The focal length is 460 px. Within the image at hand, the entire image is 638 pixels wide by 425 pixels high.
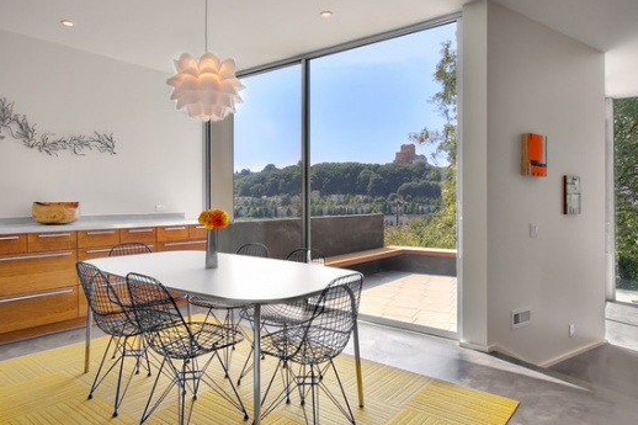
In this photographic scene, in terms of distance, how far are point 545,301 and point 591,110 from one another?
2144 millimetres

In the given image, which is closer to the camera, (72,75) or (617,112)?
(72,75)

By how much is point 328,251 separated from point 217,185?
6.45 feet

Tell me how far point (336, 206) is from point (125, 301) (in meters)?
2.25

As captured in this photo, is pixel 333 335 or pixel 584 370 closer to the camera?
pixel 333 335

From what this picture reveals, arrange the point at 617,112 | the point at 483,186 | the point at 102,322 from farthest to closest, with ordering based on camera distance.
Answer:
the point at 617,112, the point at 483,186, the point at 102,322

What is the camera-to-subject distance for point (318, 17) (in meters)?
3.99

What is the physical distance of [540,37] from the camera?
4.19 metres

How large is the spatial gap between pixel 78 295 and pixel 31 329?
46cm

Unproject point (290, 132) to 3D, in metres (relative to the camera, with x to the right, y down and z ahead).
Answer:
(-0.33, -0.91, 5.23)

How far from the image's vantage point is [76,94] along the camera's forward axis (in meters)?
4.84

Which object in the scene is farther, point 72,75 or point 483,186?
point 72,75

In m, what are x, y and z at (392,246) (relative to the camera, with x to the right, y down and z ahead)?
(0.72, 0.34, 4.48)

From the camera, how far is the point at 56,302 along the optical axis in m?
4.15

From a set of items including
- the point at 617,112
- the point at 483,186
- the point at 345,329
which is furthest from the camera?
the point at 617,112

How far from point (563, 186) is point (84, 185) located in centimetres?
492

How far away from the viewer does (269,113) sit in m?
5.48

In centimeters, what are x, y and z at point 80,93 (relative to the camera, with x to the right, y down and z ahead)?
(-253, -127, 487)

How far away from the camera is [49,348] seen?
3.81 m

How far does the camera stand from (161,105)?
5.63 m

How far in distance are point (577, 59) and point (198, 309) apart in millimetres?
4799

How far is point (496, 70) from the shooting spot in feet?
12.3

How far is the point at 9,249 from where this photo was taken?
12.7 feet
